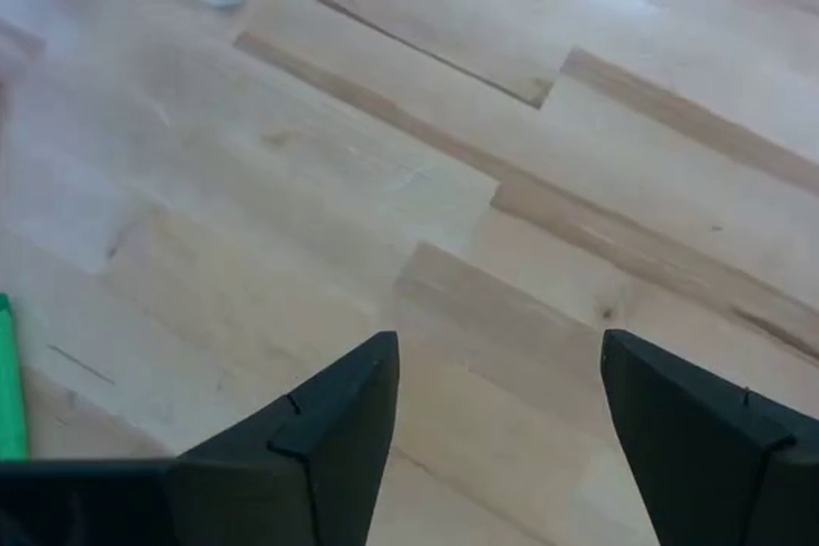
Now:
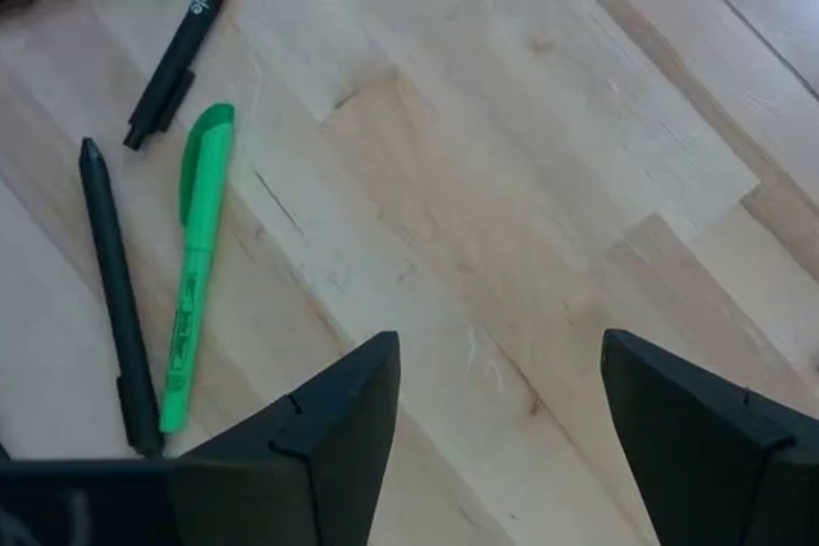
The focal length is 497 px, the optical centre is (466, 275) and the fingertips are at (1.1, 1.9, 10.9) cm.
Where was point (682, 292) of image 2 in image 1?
[469, 298]
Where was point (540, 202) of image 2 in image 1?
[320, 271]
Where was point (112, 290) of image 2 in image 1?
out of view
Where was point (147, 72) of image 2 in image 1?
out of view
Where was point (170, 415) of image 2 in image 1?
out of view
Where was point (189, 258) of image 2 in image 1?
[0, 449]
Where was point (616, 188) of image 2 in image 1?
[383, 233]
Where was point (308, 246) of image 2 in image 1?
[122, 393]
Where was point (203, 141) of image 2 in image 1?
out of view
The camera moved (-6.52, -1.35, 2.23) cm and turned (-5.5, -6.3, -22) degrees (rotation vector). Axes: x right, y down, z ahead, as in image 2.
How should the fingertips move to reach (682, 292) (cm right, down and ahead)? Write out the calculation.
Same point in image 1: (469, 298)
Lens distortion: small
Without the rotation = (469, 298) rotated by (5.5, 6.3, 22) degrees = (523, 261)
Disparity in x = 523 − 682 = -159 px
Pixels from centre = 523 − 466 = 57 px
Depth = (focal length × move right − pixels from centre × move ahead) ÷ disparity = (497 × (-6.52) − 57 × 2.23) ÷ (-159) = (-3240.44 − 127.11) ÷ (-159) = -3367.55 ÷ (-159) = 21.2 cm
Right of the camera = (x − centre x) × depth ÷ focal length = (682 − 466) × 21.2 ÷ 497 = 9.2 cm
Down from the camera = (y − centre y) × depth ÷ focal length = (292 − 275) × 21.2 ÷ 497 = 0.7 cm
Offset = (right, down, depth) − fingertips = (9.2, 0.7, 21.2) − (1.1, 1.9, 10.9) = (8.1, -1.2, 10.3) cm
Between the fingers? no
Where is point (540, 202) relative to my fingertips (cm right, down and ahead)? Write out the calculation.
Same point in image 1: (320, 271)
Lens distortion: small
Without the rotation = (320, 271) rotated by (5.5, 6.3, 22) degrees = (396, 181)
Disparity in x = 396 − 540 = -144 px
Pixels from centre = 396 − 466 = -70 px
Depth = (focal length × move right − pixels from centre × move ahead) ÷ disparity = (497 × (-6.52) − (-70) × 2.23) ÷ (-144) = (-3240.44 − (-156.1)) ÷ (-144) = -3084.34 ÷ (-144) = 21.4 cm
Right of the camera = (x − centre x) × depth ÷ focal length = (540 − 466) × 21.4 ÷ 497 = 3.2 cm
Down from the camera = (y − centre y) × depth ÷ focal length = (202 − 275) × 21.4 ÷ 497 = -3.1 cm
Offset = (right, down, depth) − fingertips = (3.2, -3.1, 21.4) − (1.1, 1.9, 10.9) = (2.1, -5.0, 10.5) cm
Between the fingers? no
